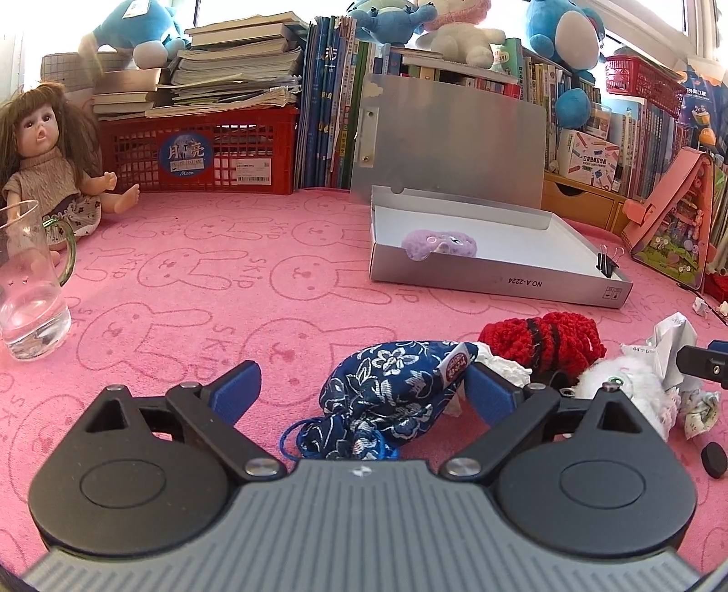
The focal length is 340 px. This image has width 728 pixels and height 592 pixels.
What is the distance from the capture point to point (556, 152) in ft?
1.846

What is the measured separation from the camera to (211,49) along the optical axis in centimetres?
41.1

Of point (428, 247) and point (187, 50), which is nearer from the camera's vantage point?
point (428, 247)

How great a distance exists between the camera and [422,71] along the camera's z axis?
0.479 meters

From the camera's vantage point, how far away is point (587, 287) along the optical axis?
29.8 centimetres

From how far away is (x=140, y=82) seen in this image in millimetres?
396

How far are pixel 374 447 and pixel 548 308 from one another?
25.3 cm

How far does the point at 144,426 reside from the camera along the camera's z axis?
68 mm

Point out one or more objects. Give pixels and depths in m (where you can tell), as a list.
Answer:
- doll [46,164]
- red crate [205,155]: 0.489 m
- blue floral drawstring pouch [391,392]: 0.135 m
- glass mug [27,292]

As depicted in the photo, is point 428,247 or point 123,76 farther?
point 123,76

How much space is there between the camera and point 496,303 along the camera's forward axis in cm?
29.3

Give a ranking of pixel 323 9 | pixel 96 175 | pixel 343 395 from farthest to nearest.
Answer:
pixel 323 9
pixel 96 175
pixel 343 395

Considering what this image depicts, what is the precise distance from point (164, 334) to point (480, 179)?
1.629 feet

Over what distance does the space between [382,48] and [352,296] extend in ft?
1.415

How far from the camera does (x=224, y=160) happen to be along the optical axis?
494 millimetres

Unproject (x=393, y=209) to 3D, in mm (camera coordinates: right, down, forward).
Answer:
(44, -112, 488)

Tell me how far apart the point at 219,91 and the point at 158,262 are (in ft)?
0.967

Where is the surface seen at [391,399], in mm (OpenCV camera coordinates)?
(11, 46, 134)
